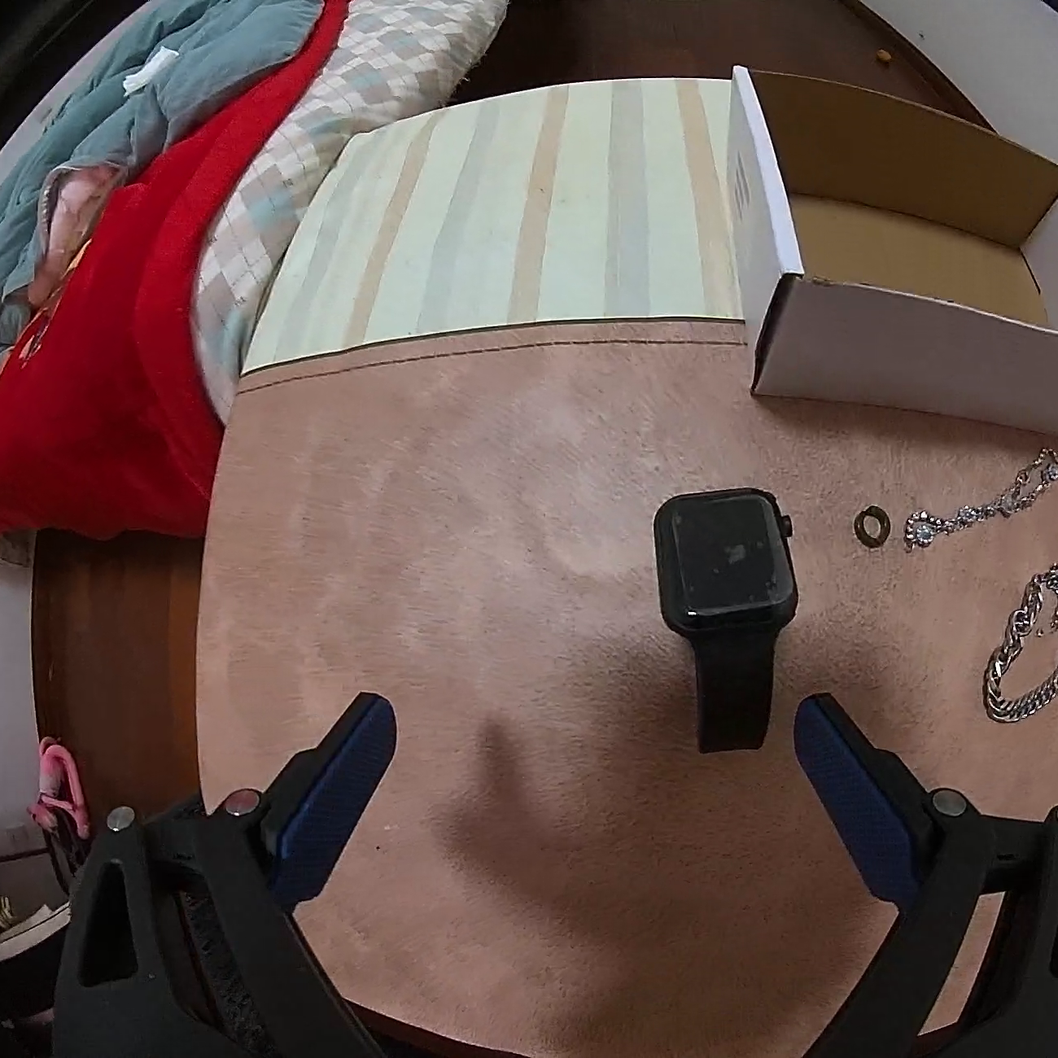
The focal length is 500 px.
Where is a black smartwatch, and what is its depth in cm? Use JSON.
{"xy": [721, 583], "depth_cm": 11.6}
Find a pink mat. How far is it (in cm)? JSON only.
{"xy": [459, 570], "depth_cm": 17.5}
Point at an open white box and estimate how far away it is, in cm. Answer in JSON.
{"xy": [939, 285], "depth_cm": 16.3}
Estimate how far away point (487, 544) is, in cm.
17.5
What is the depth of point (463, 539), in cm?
17.6
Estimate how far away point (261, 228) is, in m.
0.200
